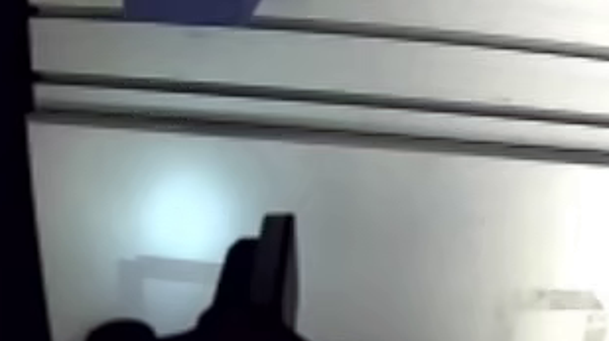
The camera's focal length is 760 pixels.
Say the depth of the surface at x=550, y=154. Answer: 528 mm
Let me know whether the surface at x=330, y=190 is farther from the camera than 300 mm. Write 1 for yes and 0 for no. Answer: 1
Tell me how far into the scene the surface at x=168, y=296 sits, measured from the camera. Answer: 588 mm
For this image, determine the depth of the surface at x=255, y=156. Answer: 537 mm
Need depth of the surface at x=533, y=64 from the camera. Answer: 508 mm
